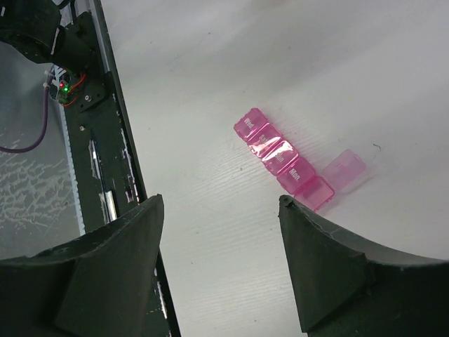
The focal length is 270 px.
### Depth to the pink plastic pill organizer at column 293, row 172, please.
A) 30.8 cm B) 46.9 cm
A)

